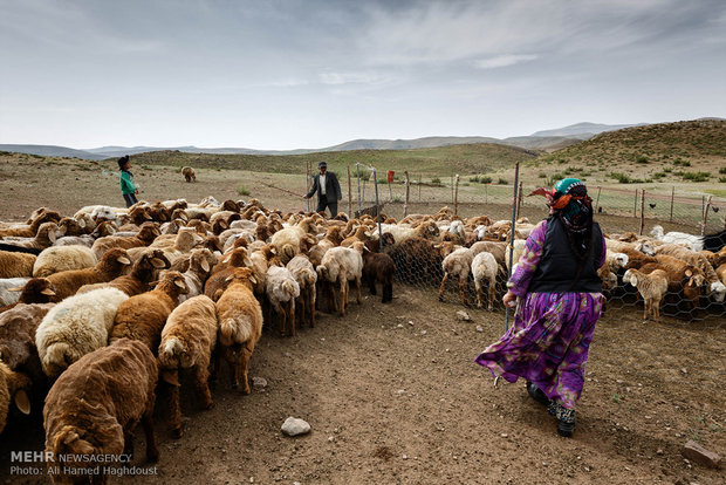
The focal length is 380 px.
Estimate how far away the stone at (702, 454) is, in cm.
352.1
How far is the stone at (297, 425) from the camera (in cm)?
393.0
